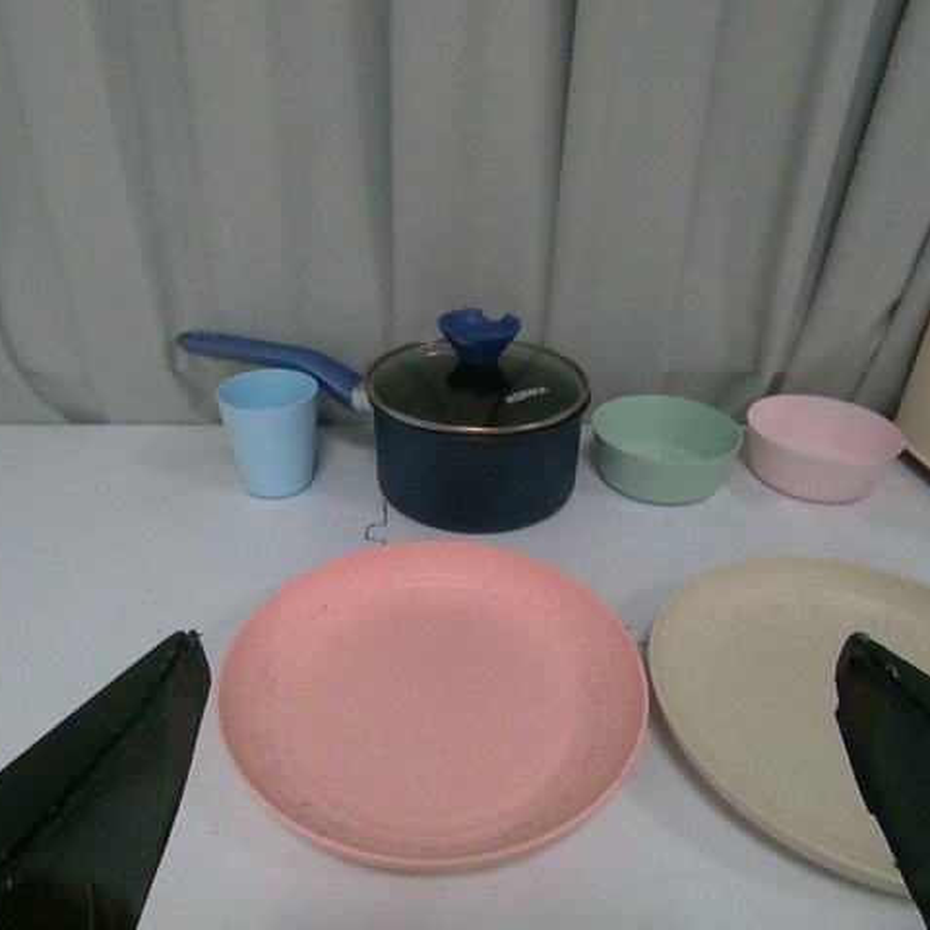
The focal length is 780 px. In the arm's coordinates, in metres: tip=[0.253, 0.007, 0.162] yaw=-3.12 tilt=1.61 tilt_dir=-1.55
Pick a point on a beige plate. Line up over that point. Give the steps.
Beige plate: at (805, 679)
Spot straight below the gripper: below the image
Error right in the image ≈ 0.209 m
Error up in the image ≈ 0.254 m
Image right, in the arm's axes = (cos(yaw), sin(yaw)) = (cos(-3.12), sin(-3.12)) = (-1.000, -0.022)
Image up, in the arm's axes = (-sin(yaw), cos(yaw)) = (0.022, -1.000)
Move = error right × image right + error up × image up = 0.209 × (-1.000, -0.022) + 0.254 × (0.022, -1.000) = (-0.203, -0.259) m
Goal = tip + move = (0.253, 0.007) + (-0.203, -0.259) = (0.050, -0.252) m
Distance to move = √((-0.203)² + (-0.259)²) = 0.329 m
Lined up already (within 0.02 m)? 0.329 ≥ 0.02, so no
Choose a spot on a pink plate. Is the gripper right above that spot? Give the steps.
Pink plate: at (433, 700)
Spot straight below the gripper: below the image
Error right in the image ≈ -0.003 m
Error up in the image ≈ 0.247 m
Image right, in the arm's axes = (cos(yaw), sin(yaw)) = (cos(-3.12), sin(-3.12)) = (-1.000, -0.022)
Image up, in the arm's axes = (-sin(yaw), cos(yaw)) = (0.022, -1.000)
Move = error right × image right + error up × image up = -0.003 × (-1.000, -0.022) + 0.247 × (0.022, -1.000) = (0.008, -0.247) m
Goal = tip + move = (0.253, 0.007) + (0.008, -0.247) = (0.261, -0.240) m
Distance to move = √(0.008² + (-0.247)²) = 0.247 m
Lined up (within 0.02 m)? 0.247 ≥ 0.02, so no
